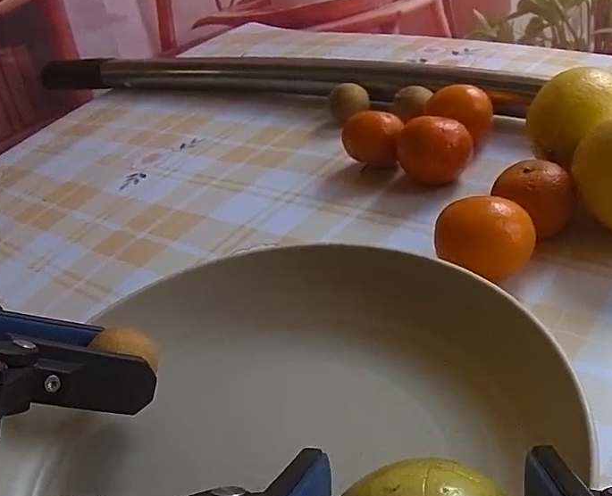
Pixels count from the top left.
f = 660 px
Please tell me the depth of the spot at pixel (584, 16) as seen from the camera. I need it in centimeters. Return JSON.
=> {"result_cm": 102.0}
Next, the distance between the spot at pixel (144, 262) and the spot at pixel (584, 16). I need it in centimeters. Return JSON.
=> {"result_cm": 96.3}
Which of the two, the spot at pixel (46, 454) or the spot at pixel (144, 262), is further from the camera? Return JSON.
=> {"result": "spot at pixel (144, 262)"}
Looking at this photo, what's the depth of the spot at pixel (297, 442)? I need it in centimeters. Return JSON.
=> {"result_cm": 21.3}
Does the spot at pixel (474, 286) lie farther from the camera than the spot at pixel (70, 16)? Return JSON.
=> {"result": false}
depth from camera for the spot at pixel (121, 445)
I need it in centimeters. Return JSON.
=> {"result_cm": 22.7}
